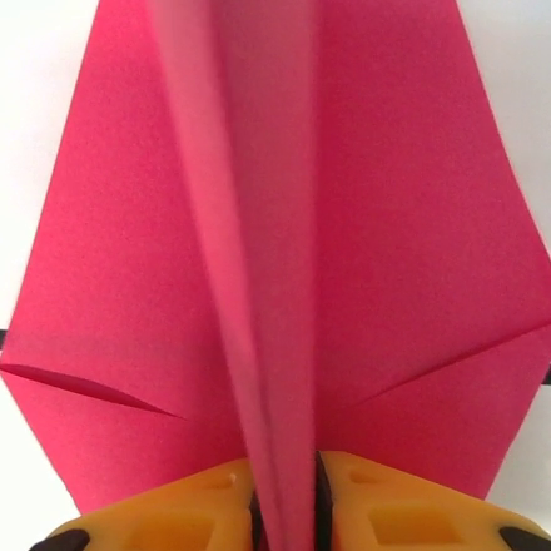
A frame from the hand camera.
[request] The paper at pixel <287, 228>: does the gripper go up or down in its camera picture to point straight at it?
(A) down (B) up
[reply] B
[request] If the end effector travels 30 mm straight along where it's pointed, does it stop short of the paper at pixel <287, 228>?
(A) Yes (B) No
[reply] B
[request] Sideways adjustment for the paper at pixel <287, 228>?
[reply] 1 mm to the left
